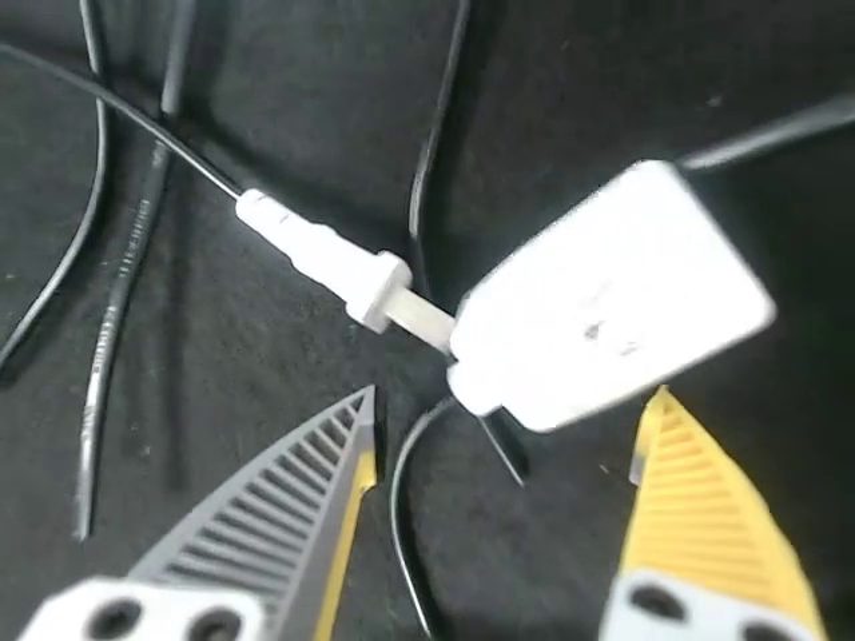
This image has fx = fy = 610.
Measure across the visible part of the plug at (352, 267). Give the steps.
Real span ≈ 5.0 cm
Edge pixels: (274, 199), (446, 349)
Span in the image = sqrt((446 - 274)^2 + (349 - 199)^2) = 228 px
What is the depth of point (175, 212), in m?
0.15
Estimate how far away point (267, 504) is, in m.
0.09
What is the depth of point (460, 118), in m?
0.13
